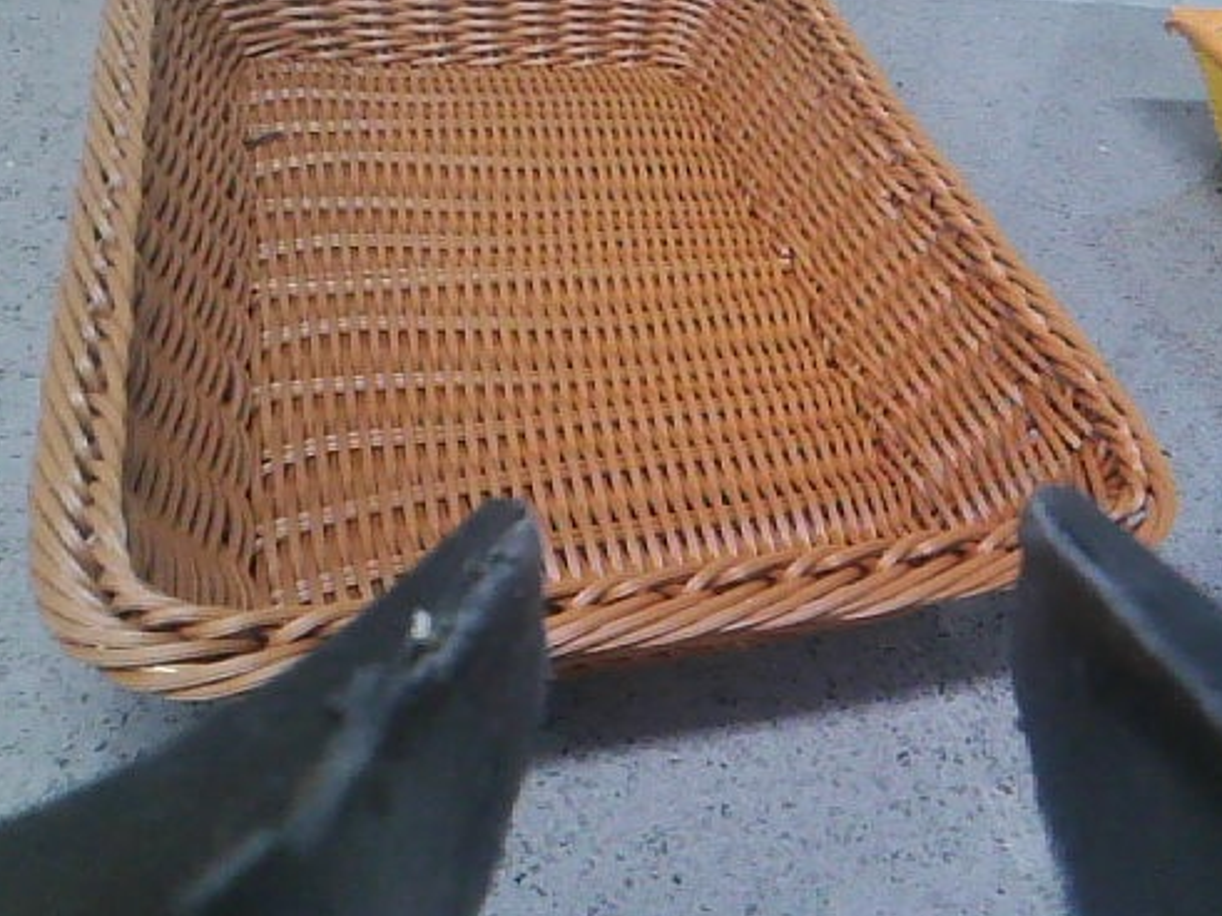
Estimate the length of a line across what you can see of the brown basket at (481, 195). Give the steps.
Actual span ≈ 23.9 cm
Edge pixels: (60, 302), (984, 215)
Apparent span = √((984 - 60)² + (302 - 215)²) = 928 px
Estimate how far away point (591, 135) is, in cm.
45.1
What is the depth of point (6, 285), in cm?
34.1
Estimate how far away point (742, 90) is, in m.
0.47
